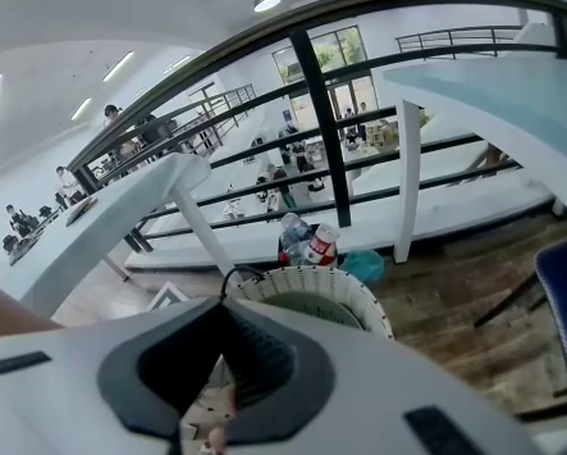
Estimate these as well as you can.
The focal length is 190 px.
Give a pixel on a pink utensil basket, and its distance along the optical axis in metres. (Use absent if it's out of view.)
absent
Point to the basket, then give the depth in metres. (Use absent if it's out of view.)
<319, 290>, 0.54 metres
